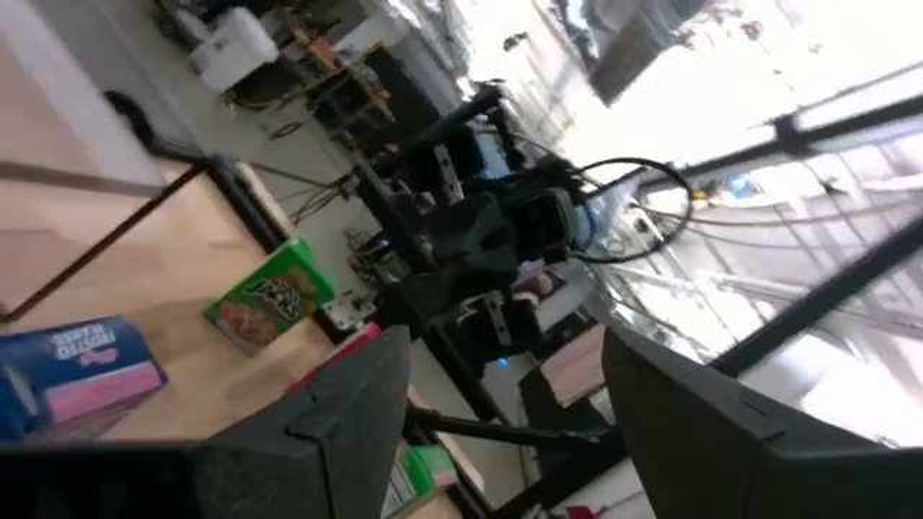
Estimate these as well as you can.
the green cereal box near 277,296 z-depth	19.5 inches.
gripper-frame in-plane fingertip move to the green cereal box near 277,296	8.3 inches left, then 5.7 inches down.
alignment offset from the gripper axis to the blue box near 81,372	6.5 inches left, then 2.0 inches down.
